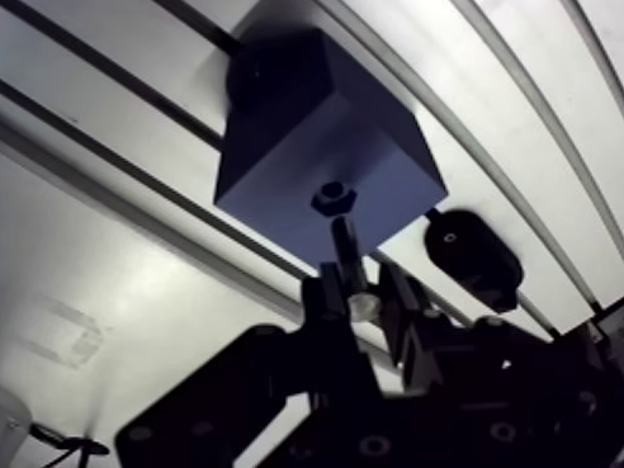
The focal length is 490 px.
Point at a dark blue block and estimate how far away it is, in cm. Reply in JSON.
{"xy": [321, 130], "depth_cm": 18.4}
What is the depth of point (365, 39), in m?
0.23
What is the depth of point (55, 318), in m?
0.37
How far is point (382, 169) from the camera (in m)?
0.20
